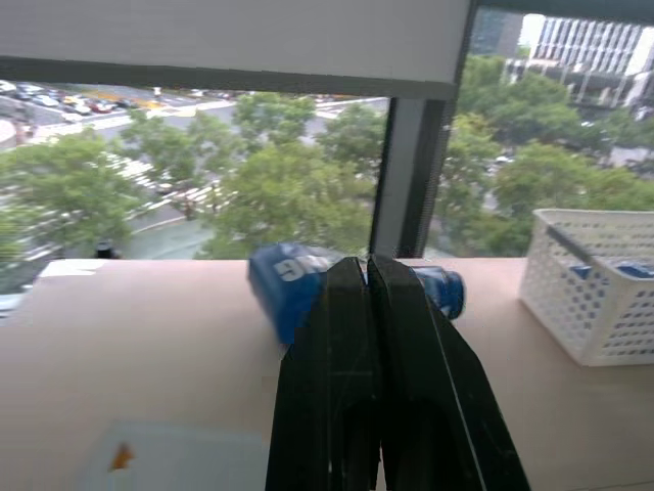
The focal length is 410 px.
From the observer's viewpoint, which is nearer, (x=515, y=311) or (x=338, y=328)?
(x=338, y=328)

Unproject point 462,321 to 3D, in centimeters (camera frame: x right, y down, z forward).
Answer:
(15.0, 8.1, 45.2)

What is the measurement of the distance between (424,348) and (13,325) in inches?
18.95

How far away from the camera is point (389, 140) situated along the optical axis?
76.3 cm

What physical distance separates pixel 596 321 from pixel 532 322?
7.8 cm

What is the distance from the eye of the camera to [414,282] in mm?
78

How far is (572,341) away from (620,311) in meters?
0.06

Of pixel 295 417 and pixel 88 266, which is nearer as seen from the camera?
pixel 295 417

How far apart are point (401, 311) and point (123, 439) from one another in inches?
12.02

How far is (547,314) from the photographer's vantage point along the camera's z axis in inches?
17.17

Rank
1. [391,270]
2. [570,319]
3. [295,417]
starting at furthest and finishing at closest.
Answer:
1. [570,319]
2. [391,270]
3. [295,417]

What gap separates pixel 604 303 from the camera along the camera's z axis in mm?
367

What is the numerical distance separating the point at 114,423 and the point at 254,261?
0.19 metres

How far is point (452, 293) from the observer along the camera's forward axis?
1.352ft

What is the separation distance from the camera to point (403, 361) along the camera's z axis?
63 mm

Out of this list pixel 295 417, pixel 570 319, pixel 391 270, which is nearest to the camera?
pixel 295 417

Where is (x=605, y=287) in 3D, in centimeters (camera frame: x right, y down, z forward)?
(25.4, 3.5, 36.6)

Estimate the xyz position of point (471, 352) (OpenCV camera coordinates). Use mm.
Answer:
(24, 17, 67)

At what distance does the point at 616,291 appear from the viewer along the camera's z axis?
1.169ft

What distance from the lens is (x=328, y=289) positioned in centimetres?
7.9

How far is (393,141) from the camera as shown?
763 millimetres

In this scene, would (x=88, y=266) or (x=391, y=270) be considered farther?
(x=88, y=266)

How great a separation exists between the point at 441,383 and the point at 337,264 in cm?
3.7
